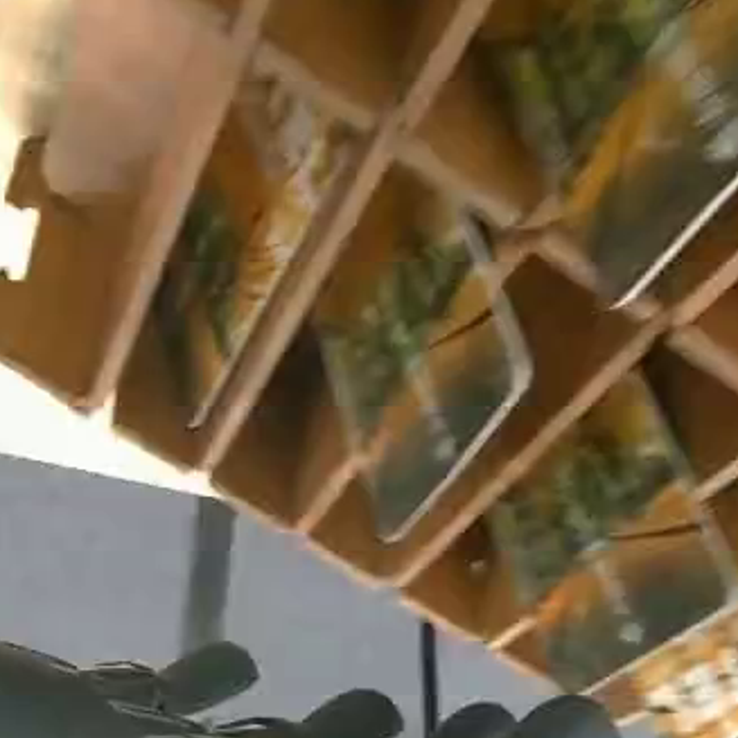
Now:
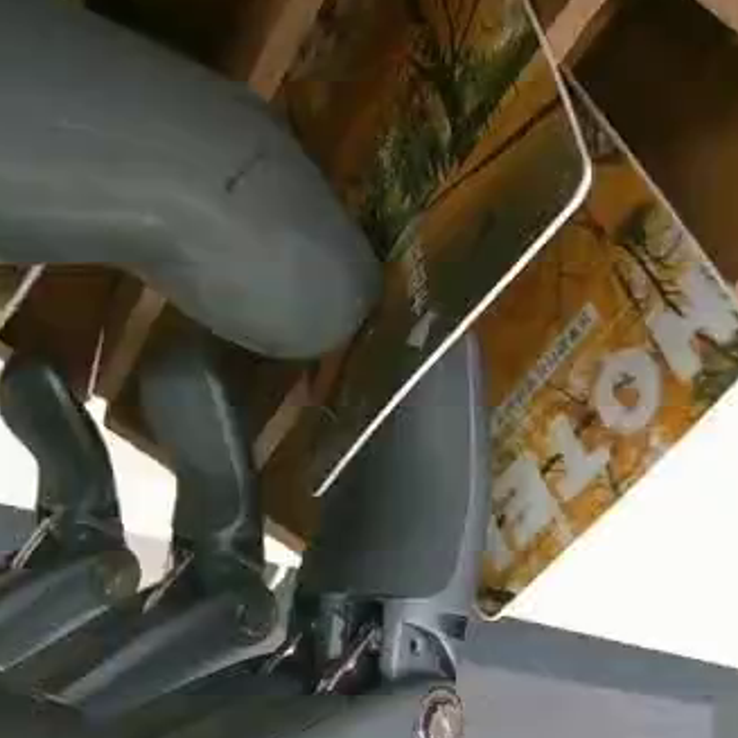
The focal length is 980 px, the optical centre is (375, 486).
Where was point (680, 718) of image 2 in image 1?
hidden
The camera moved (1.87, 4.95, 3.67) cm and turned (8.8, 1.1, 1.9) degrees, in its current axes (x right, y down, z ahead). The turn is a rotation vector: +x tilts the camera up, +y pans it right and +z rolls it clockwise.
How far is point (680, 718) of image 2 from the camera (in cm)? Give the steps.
In image 1: hidden, so can't triangulate
Depth by eye ≈ 200.5 cm
